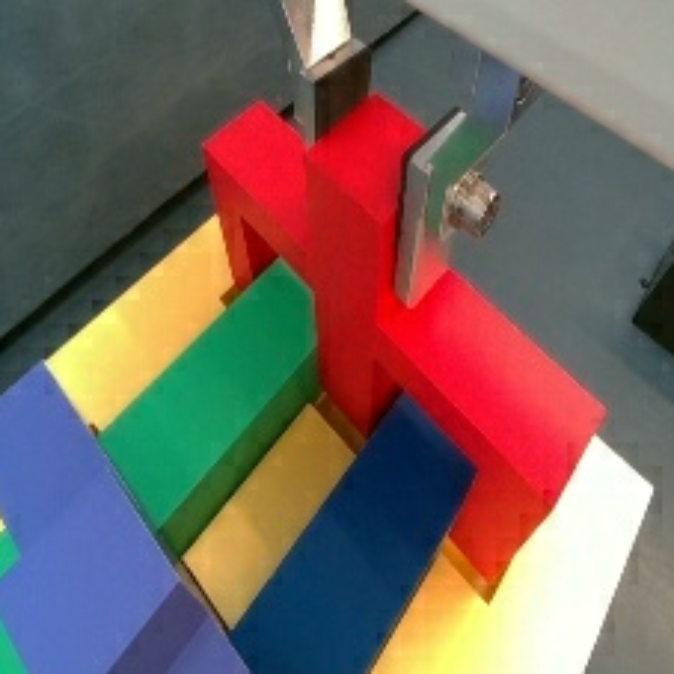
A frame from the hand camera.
Range to point <354, 604>, in cm? -> 15
Range to point <129, 170>, in cm? -> 30
Range to point <40, 497>, in cm? -> 15
